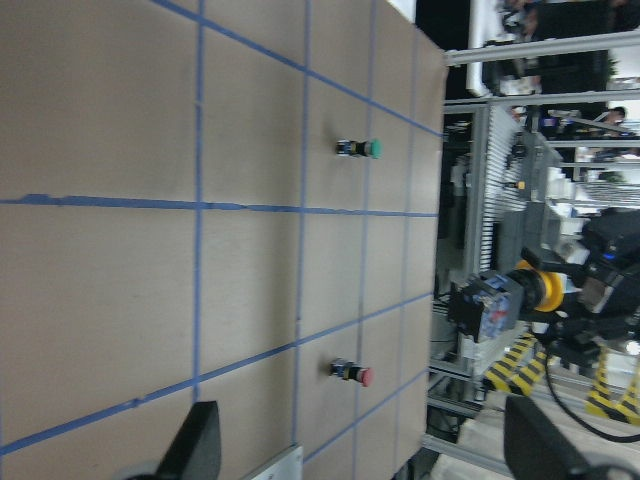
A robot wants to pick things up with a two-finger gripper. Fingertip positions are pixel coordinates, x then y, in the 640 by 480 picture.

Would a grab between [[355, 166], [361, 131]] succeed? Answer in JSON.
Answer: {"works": true}

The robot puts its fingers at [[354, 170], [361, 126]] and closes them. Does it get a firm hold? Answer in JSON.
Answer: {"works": true}

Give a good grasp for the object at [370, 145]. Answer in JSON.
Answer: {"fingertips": [[357, 164], [358, 133]]}

